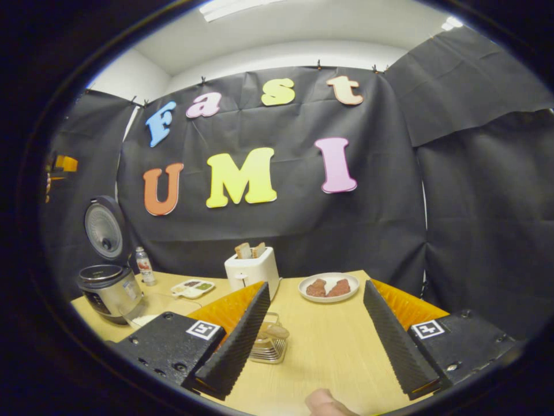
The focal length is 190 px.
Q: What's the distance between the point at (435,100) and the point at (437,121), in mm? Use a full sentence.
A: The Euclidean distance from the point at (435,100) to the point at (437,121) measures 128mm.
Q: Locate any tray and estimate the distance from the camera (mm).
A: (193,287), 620mm
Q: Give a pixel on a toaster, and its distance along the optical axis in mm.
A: (253,270), 497mm
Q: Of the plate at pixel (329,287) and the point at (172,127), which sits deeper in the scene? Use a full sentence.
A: Checking the plate at pixel (329,287) against the point at (172,127), the farther from the camera turns out to be the point at (172,127).
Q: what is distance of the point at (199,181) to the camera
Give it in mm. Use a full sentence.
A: The camera sees the point at (199,181) at a depth of 897mm.
